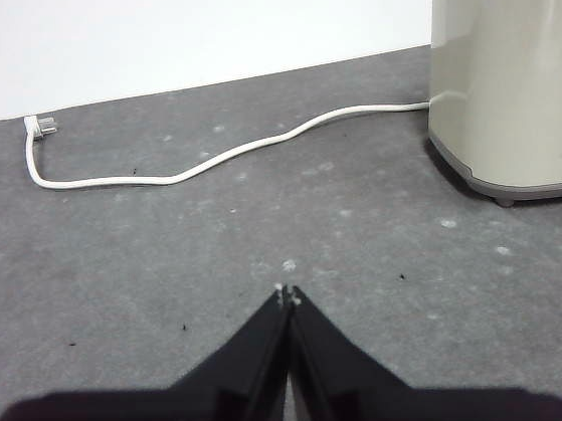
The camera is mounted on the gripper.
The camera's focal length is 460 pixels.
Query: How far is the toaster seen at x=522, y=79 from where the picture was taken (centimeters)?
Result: 28.7 cm from the camera.
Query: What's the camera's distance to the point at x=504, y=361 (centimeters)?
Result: I'd say 24.5 cm.
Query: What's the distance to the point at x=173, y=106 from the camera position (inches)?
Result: 27.3 in, roughly.
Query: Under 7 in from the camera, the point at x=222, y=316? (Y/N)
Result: N
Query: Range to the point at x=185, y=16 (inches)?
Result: About 28.0 in.
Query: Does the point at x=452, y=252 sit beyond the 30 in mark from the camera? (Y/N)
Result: N
